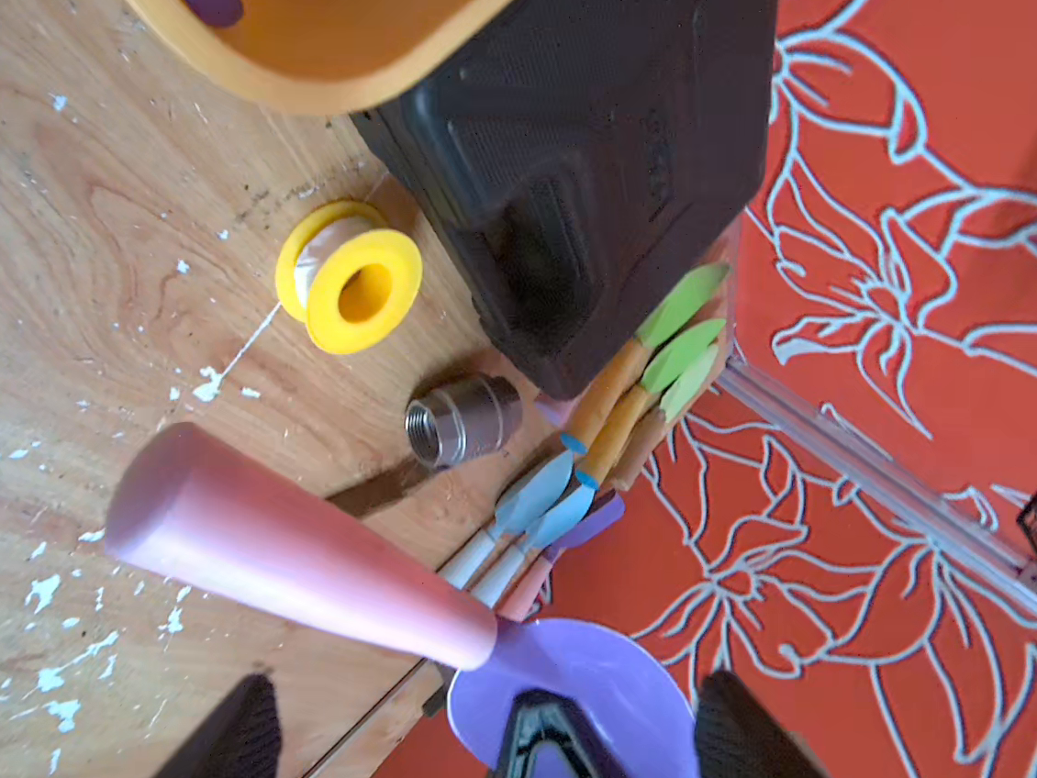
the metal nut at (463, 420) distance from lens: 35cm
the pink handle at (298, 555) distance from lens: 14cm
true length of the metal nut at (463, 420): 7cm
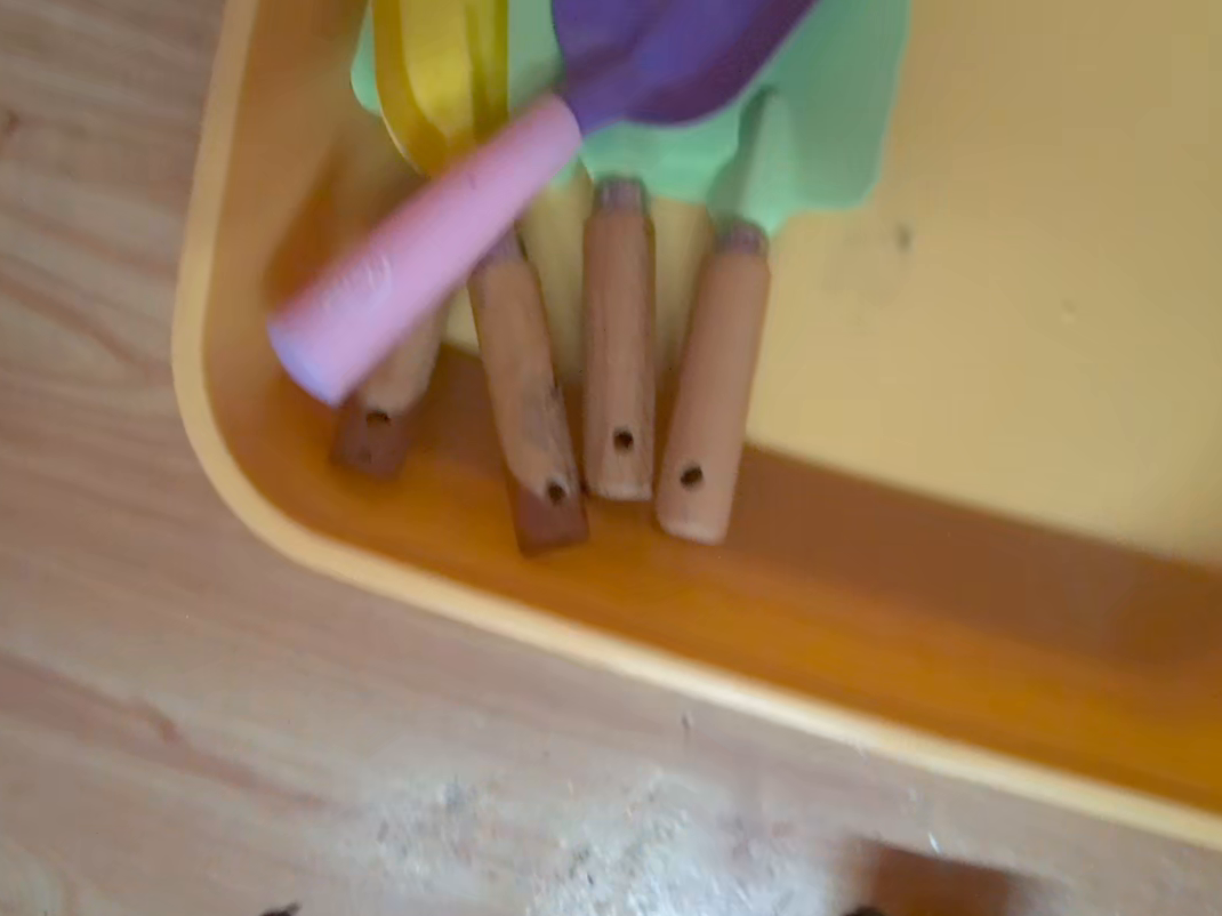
the pink handle at (425, 244) distance from lens: 20cm
true length of the pink handle at (425, 244): 10cm
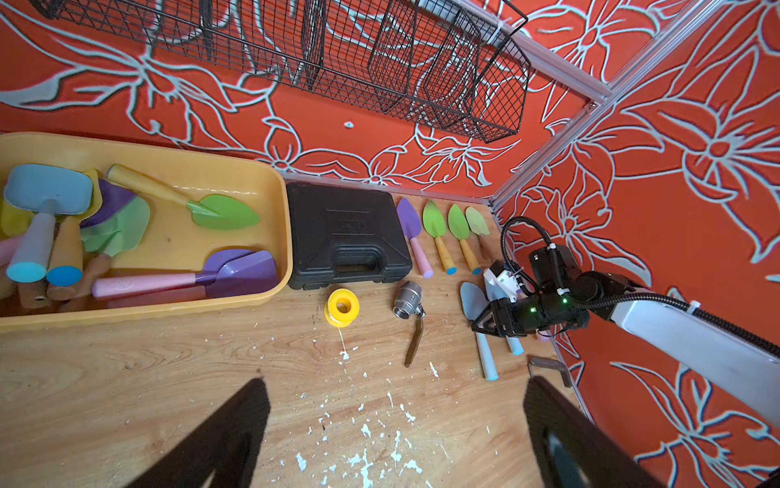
the case at (346, 237) distance from lens: 51cm
